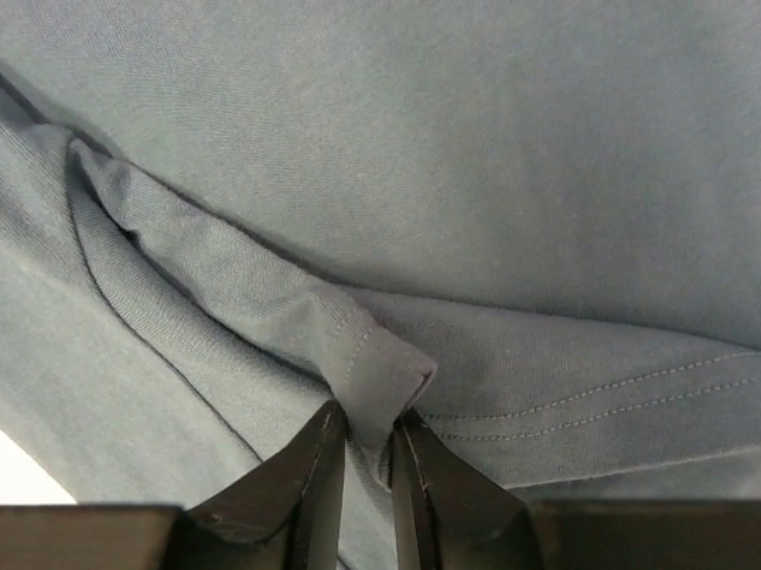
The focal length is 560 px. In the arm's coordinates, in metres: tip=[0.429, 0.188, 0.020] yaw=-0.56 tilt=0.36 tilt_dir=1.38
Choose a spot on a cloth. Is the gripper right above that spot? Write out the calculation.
Cloth: pixel (205, 218)
Going straight down, the gripper lands at: (365, 415)
Gap right in the image ≈ -0.038 m
Gap up in the image ≈ 0.052 m
Image right, in the arm's axes = (cos(yaw), sin(yaw)) = (cos(-0.56), sin(-0.56)) = (0.847, -0.531)
Image up, in the arm's axes = (-sin(yaw), cos(yaw)) = (0.531, 0.847)
Move = gap right × image right + gap up × image up = -0.038 × (0.847, -0.531) + 0.052 × (0.531, 0.847) = (-0.005, 0.064) m
New position = tip + move = (0.429, 0.188) + (-0.005, 0.064) = (0.424, 0.252) m
Distance to move = √((-0.005)² + 0.064²) = 0.064 m
Lined up (within 0.02 m)? 0.064 ≥ 0.02, so no
